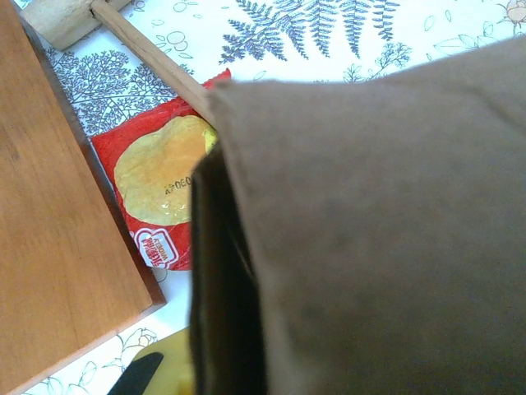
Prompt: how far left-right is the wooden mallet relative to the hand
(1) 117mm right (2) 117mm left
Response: 2

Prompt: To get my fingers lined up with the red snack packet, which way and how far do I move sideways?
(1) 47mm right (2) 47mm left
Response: 2

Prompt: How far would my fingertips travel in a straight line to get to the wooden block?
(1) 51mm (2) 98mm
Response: 2

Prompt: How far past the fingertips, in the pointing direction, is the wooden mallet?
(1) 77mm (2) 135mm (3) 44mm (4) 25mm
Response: 2

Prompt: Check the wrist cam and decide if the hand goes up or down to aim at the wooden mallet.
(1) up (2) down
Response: 1

